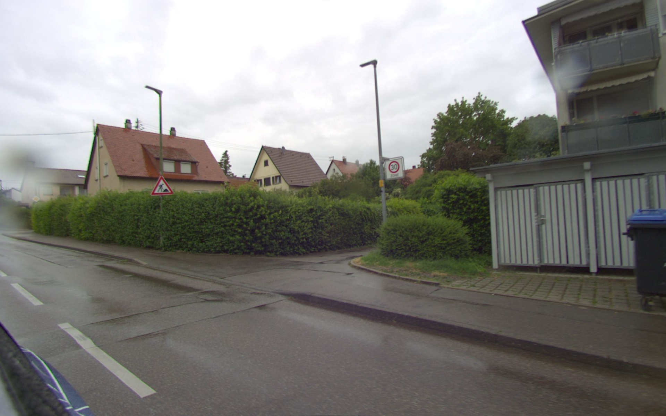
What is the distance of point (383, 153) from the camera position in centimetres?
1088

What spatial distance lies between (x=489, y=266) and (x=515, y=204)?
1.59 m

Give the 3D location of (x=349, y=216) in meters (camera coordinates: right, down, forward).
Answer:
(1.08, 0.45, 16.99)

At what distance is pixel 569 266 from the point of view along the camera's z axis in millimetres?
7046

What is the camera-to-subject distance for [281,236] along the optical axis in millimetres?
13732

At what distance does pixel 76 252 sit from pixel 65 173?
5689 cm

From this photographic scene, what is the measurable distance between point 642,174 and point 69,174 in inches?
2922

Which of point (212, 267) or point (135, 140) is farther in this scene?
point (135, 140)

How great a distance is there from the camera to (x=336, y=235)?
1629 cm

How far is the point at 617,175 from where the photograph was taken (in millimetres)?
6309

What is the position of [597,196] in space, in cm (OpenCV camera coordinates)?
(509, -19, 655)

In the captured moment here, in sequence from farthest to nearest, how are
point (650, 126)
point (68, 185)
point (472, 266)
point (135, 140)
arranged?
point (68, 185)
point (135, 140)
point (650, 126)
point (472, 266)

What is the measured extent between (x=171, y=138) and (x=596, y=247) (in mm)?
38219

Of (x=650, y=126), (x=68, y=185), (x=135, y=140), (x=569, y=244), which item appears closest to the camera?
(x=569, y=244)

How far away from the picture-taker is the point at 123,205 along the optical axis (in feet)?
51.0

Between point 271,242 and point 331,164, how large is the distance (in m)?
45.4

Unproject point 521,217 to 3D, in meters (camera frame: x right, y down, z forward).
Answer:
(4.12, 0.23, 7.36)

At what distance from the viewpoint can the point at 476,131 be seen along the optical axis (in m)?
39.3

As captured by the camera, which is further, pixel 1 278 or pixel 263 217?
pixel 263 217

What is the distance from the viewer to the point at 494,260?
860cm

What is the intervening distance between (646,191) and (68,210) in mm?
27544

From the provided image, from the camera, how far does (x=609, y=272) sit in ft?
21.5

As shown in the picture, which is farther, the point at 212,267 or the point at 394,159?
the point at 212,267
